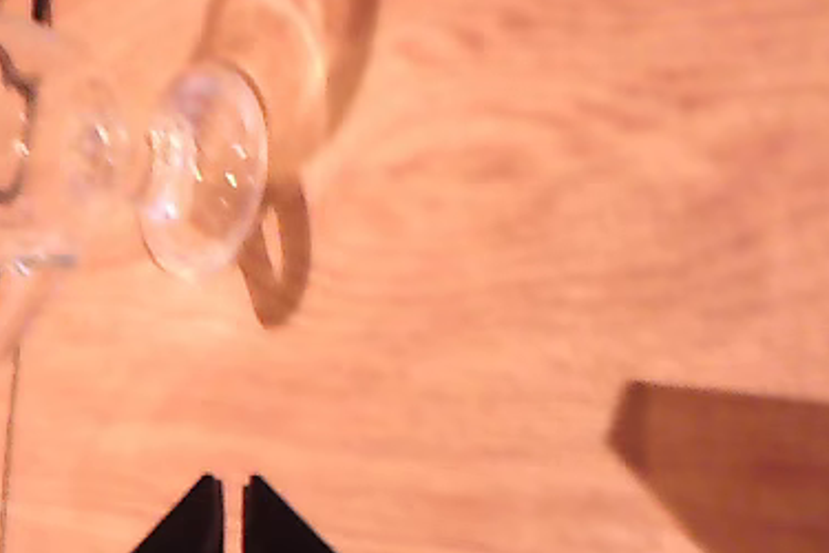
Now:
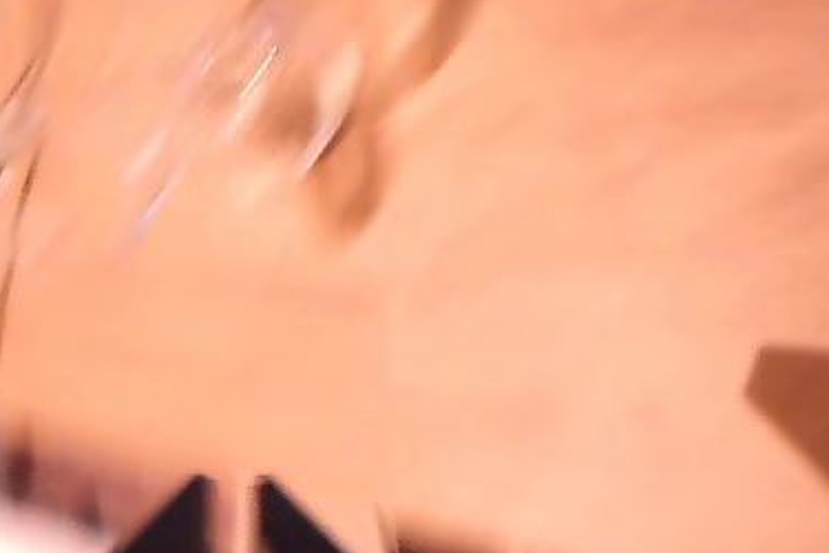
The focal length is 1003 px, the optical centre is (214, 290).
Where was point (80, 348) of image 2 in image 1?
[58, 489]
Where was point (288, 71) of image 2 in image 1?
[210, 154]
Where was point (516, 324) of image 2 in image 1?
[448, 420]
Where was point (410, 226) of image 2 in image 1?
[331, 311]
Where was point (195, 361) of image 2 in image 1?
[152, 496]
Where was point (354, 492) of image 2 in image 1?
out of view
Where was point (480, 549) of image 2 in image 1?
out of view
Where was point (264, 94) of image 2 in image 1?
[191, 182]
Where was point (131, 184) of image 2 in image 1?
[90, 302]
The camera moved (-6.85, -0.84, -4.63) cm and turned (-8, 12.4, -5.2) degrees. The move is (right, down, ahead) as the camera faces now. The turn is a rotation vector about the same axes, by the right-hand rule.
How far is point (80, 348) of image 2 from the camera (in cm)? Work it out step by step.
In image 1: (58, 489)
Lens distortion: small
Corrected for the turn = (58, 489) rotated by (8, -12.4, 5.2) degrees = (-183, 328)
Parallax in x = -183 - 80 = -263 px
Pixels from centre = -183 - 214 = -397 px
Depth = (focal length × move right - pixels from centre × move ahead) / parallax = (1003 × (-6.85) - (-397) × (-4.63)) / (-263) = (-6870.55 - 1838.11) / (-263) = -8708.66 / (-263) = 33.1 cm
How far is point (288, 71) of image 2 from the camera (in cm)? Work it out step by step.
In image 1: (210, 154)
Lens distortion: small
Corrected for the turn = (210, 154) rotated by (8, -12.4, 5.2) degrees = (6, -8)
Parallax in x = 6 - 288 = -282 px
Pixels from centre = 6 - 214 = -208 px
Depth = (focal length × move right - pixels from centre × move ahead) / parallax = (1003 × (-6.85) - (-208) × (-4.63)) / (-282) = (-6870.55 - 963.04) / (-282) = -7833.59 / (-282) = 27.8 cm
